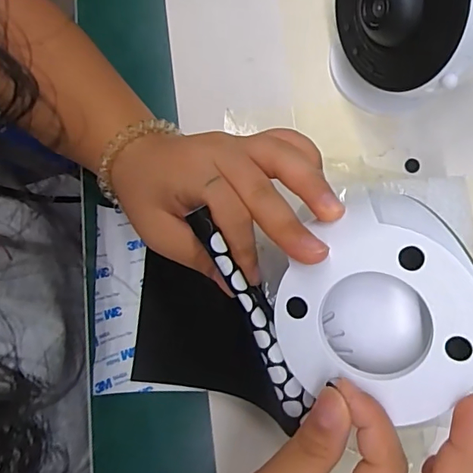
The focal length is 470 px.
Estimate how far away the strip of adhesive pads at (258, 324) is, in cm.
21.5
